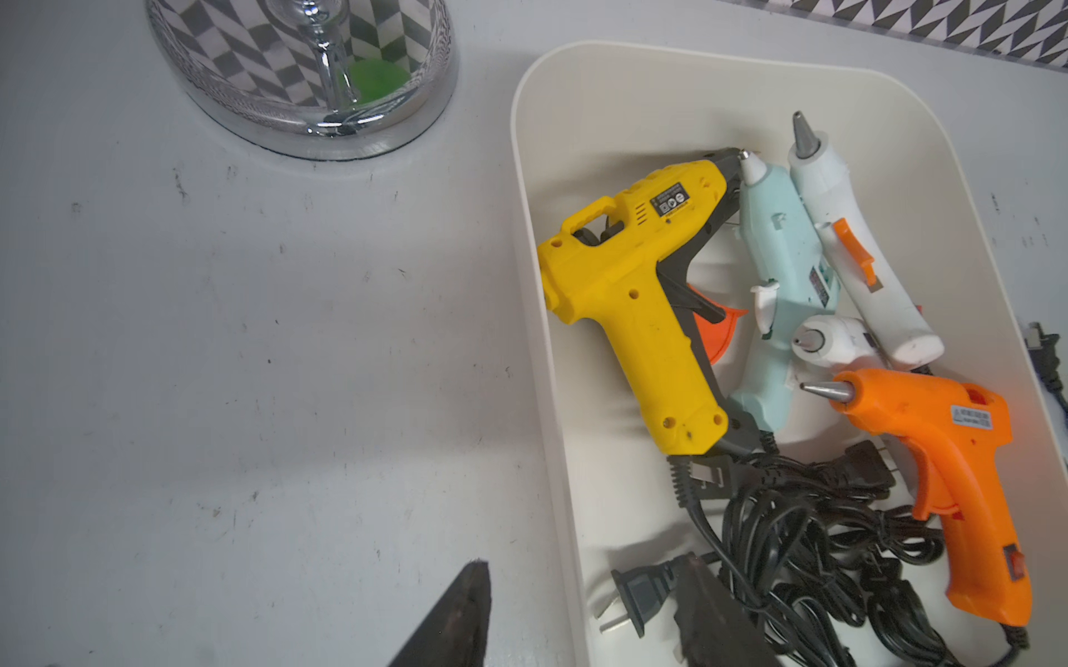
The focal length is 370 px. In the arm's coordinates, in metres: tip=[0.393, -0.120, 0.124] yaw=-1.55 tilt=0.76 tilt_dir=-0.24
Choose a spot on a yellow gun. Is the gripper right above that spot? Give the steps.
Yellow gun: at (613, 279)
Going straight down, the gripper lands at: (500, 502)
Error right in the image ≈ 0.045 m
Error up in the image ≈ 0.098 m
Image right, in the arm's axes = (cos(yaw), sin(yaw)) = (cos(-1.55), sin(-1.55)) = (0.021, -1.000)
Image up, in the arm's axes = (-sin(yaw), cos(yaw)) = (1.000, 0.021)
Move = error right × image right + error up × image up = 0.045 × (0.021, -1.000) + 0.098 × (1.000, 0.021) = (0.099, -0.043) m
New position = tip + move = (0.393, -0.120) + (0.099, -0.043) = (0.492, -0.163) m
Distance to move = √(0.099² + (-0.043)²) = 0.108 m
Lined up (within 0.02 m)? 0.108 ≥ 0.02, so no
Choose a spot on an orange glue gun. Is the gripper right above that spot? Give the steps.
Orange glue gun: at (947, 418)
Going straight down, the gripper lands at: (500, 502)
Error right in the image ≈ 0.214 m
Error up in the image ≈ 0.038 m
Image right, in the arm's axes = (cos(yaw), sin(yaw)) = (cos(-1.55), sin(-1.55)) = (0.021, -1.000)
Image up, in the arm's axes = (-sin(yaw), cos(yaw)) = (1.000, 0.021)
Move = error right × image right + error up × image up = 0.214 × (0.021, -1.000) + 0.038 × (1.000, 0.021) = (0.042, -0.213) m
New position = tip + move = (0.393, -0.120) + (0.042, -0.213) = (0.435, -0.333) m
Distance to move = √(0.042² + (-0.213)²) = 0.217 m
Lined up (within 0.02 m)? 0.217 ≥ 0.02, so no
